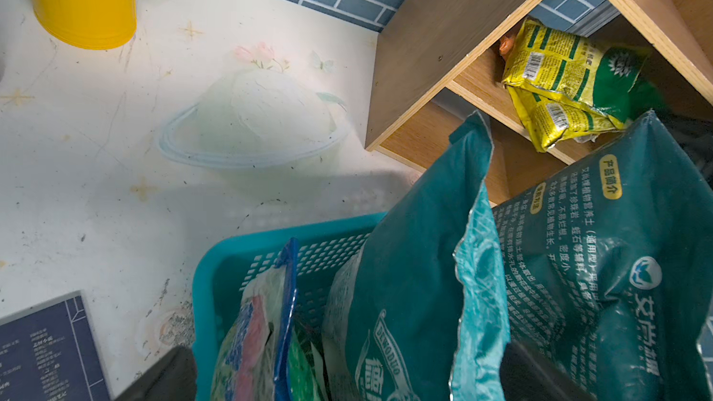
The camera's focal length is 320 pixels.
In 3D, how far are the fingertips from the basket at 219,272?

Roughly 0.197 metres.

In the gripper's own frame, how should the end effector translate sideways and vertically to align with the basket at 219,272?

Left: 0.105 metres; down: 0.101 metres.

